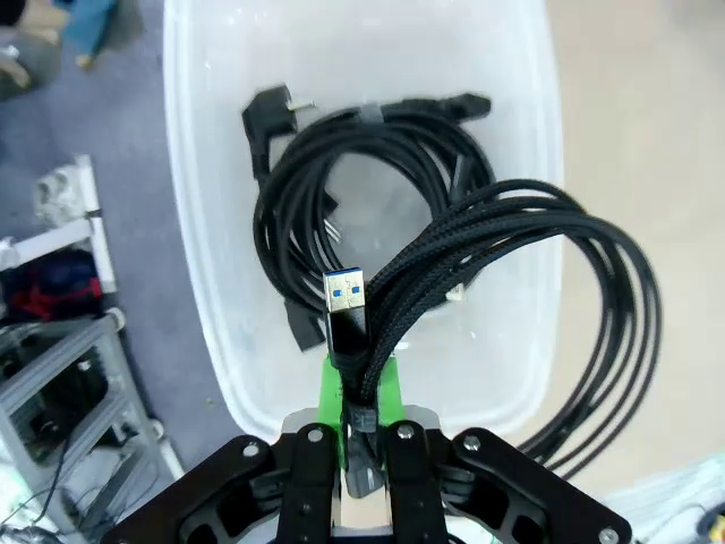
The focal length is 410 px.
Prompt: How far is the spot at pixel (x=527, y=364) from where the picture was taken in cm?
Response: That's 24.8 cm.

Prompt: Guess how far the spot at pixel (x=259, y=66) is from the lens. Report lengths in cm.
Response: The depth is 28.1 cm.

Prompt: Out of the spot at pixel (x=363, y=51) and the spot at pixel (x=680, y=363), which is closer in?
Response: That would be the spot at pixel (x=363, y=51).

